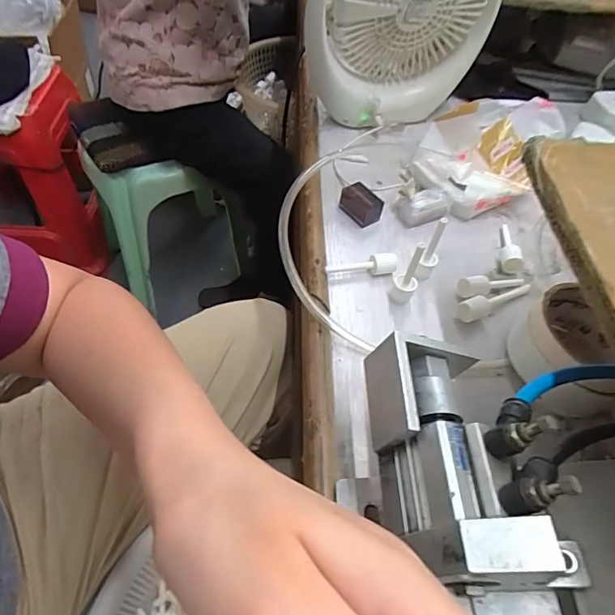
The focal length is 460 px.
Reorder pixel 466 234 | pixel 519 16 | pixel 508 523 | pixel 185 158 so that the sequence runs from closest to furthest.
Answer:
pixel 508 523, pixel 466 234, pixel 519 16, pixel 185 158

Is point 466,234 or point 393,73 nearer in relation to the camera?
point 466,234

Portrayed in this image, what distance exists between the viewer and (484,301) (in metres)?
0.395

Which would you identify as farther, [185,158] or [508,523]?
[185,158]

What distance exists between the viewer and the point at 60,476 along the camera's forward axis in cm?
38.1

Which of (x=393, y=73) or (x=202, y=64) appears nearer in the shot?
(x=393, y=73)

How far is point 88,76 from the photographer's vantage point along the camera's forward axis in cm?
146.1

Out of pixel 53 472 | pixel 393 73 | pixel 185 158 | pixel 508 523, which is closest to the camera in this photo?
pixel 508 523

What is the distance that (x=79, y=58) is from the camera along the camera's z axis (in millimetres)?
1433

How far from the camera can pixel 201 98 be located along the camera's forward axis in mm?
846

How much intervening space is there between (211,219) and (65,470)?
1.162 metres

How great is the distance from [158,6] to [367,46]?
0.447 m

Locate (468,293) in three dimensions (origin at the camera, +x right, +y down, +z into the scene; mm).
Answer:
(137, -12, 402)

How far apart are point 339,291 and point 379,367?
0.474ft

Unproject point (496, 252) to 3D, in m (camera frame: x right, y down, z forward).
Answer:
(0.181, -0.053, 0.453)

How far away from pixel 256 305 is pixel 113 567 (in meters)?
0.272

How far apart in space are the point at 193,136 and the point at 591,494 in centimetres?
85.6

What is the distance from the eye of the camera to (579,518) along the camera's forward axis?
25.0 centimetres

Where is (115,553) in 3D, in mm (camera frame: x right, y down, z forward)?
(-170, 217, 391)

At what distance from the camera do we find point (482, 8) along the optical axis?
49.6 centimetres

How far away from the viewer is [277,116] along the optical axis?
0.924 m

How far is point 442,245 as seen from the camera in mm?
447

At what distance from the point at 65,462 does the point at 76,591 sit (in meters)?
0.105
